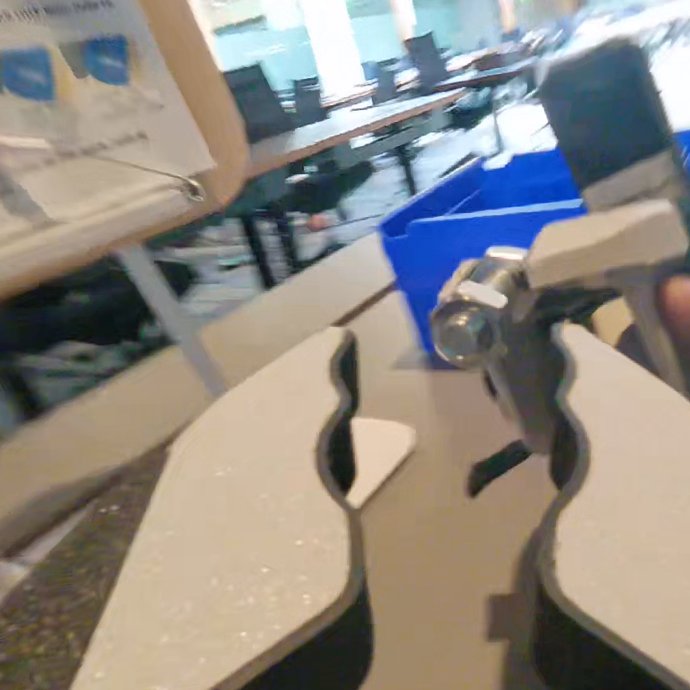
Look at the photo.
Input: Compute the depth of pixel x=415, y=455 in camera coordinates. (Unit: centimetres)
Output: It's roughly 36.3cm from the lens.
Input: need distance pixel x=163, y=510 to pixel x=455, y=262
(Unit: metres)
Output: Looks like 0.362m.
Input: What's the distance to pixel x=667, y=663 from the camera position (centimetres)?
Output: Around 5.7cm.
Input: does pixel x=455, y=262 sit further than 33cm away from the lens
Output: yes
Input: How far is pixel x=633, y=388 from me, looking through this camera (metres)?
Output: It's about 0.098m away.
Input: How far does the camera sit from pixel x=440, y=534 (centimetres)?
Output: Roughly 29.4cm.
